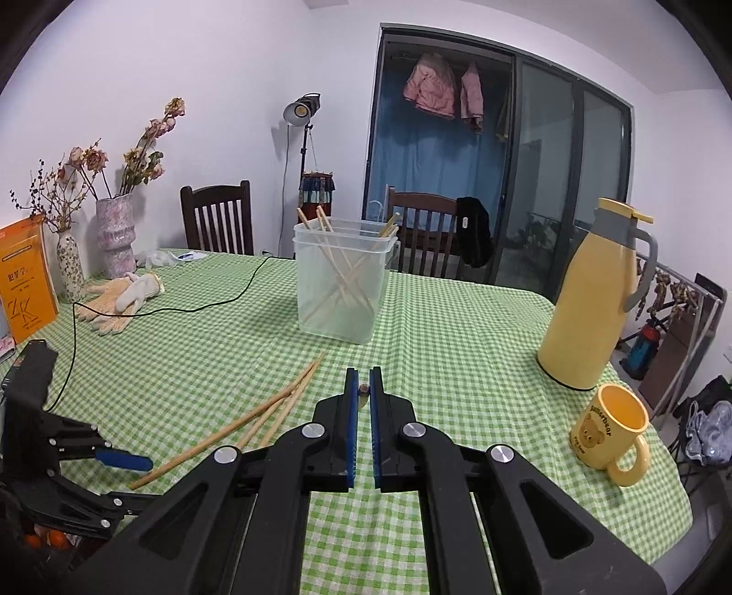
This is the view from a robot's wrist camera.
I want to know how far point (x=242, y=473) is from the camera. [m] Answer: 0.060m.
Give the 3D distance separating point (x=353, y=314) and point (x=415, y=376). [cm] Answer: Close to 13.4cm.
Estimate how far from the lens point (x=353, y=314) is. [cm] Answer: I'd say 43.3cm.
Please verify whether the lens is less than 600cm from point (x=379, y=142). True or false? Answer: True
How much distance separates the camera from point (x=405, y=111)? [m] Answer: 2.568m.
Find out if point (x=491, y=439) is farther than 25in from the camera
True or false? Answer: False
